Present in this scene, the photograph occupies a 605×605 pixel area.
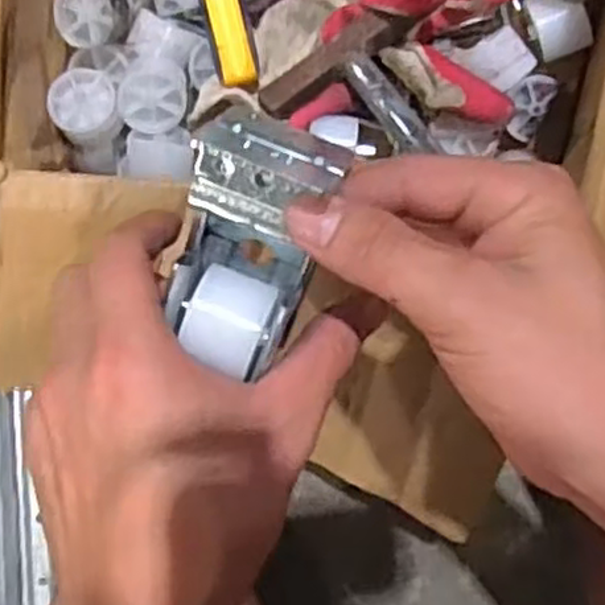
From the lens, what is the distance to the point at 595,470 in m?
0.247

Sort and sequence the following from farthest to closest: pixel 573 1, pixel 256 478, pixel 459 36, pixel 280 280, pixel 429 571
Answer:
pixel 429 571 → pixel 459 36 → pixel 573 1 → pixel 280 280 → pixel 256 478

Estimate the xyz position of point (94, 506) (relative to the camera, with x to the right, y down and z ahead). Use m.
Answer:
(-0.063, 0.061, 0.282)

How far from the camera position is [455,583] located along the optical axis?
540mm

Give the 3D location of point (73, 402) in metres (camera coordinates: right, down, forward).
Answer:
(-0.071, 0.030, 0.284)

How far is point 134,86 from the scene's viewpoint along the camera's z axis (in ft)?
1.457

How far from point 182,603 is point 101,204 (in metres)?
0.194

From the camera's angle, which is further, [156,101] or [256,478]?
[156,101]

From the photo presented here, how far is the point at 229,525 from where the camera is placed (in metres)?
0.281

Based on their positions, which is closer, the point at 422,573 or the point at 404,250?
the point at 404,250

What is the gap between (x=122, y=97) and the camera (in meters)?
0.446

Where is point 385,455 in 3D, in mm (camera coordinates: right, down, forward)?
(41, 74, 454)

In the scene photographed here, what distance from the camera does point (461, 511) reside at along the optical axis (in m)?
0.451

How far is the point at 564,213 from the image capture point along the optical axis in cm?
25.6

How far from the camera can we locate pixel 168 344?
284 millimetres

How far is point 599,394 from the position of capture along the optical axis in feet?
0.791

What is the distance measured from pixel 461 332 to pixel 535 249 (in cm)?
3.4

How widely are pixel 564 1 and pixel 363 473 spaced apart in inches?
10.04

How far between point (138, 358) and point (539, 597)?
355 mm

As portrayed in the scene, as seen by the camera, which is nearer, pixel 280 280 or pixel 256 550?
pixel 256 550

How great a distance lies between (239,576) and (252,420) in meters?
0.047

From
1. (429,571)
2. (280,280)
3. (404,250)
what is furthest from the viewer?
(429,571)

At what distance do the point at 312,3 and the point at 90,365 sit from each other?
0.267 m
